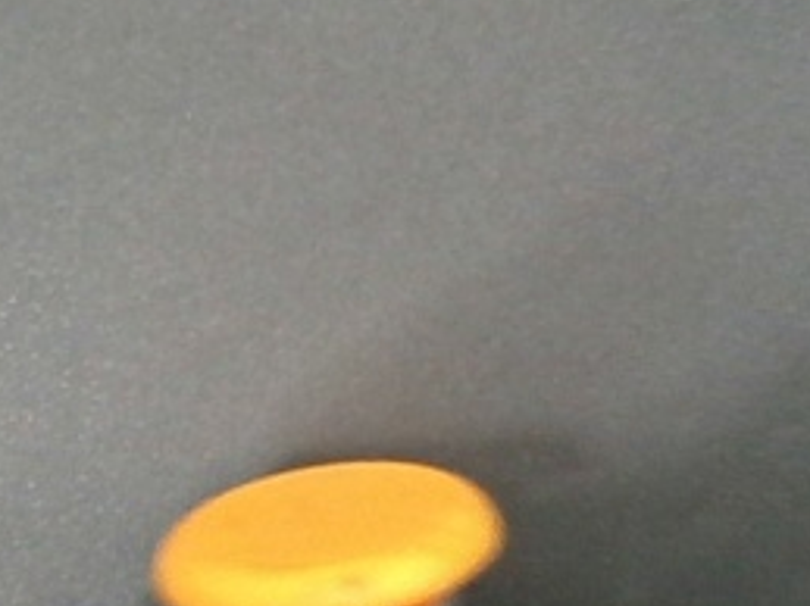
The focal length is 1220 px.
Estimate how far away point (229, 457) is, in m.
0.160
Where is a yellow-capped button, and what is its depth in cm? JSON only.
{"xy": [304, 557], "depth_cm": 13.0}
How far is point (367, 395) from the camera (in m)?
0.156
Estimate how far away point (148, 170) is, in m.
0.156
